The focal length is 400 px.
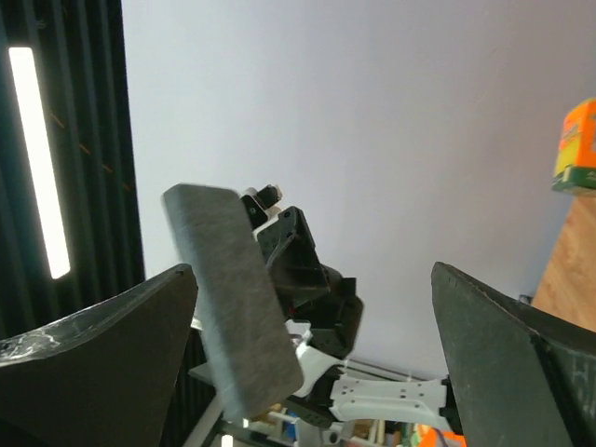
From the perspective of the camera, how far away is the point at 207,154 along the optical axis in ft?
3.059

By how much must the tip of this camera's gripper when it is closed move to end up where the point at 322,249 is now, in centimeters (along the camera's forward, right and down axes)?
(77.6, 5.8, 4.2)

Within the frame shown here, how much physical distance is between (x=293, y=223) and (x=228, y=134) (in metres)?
0.551

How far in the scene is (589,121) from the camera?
52.0 cm

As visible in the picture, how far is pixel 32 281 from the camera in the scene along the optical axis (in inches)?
92.46

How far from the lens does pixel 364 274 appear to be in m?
0.913

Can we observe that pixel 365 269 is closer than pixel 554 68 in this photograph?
No

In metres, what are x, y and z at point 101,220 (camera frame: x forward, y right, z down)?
(2.761, -1.337, -0.023)

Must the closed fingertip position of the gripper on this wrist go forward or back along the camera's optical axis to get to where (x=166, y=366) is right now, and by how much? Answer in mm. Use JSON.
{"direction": "back", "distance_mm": 30}

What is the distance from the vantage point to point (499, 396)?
0.299 feet

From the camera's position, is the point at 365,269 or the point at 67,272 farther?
the point at 67,272

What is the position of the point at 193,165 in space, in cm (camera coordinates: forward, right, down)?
(95.7, -24.7, -13.8)

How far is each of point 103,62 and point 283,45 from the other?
2.311m

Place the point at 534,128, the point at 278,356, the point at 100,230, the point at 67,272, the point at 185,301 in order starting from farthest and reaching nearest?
the point at 100,230
the point at 67,272
the point at 534,128
the point at 278,356
the point at 185,301

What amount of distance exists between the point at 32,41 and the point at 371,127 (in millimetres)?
2120

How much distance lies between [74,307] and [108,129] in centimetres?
119.8

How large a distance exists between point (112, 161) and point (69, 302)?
3.208ft

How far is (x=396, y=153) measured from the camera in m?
0.786

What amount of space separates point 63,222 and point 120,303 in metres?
2.730

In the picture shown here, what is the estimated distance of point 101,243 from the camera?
9.197 feet

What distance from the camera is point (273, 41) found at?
78.1 centimetres

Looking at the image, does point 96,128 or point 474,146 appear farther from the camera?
point 96,128

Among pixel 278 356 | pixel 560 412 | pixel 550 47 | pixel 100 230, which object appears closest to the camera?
pixel 560 412

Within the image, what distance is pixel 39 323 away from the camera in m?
2.426

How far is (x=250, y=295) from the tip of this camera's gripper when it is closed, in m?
0.139

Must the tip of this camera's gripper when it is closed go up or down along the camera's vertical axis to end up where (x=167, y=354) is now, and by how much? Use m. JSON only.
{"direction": "down", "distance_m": 0.022}

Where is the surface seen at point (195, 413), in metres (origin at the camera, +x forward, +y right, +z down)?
(2.995, -0.762, 1.408)
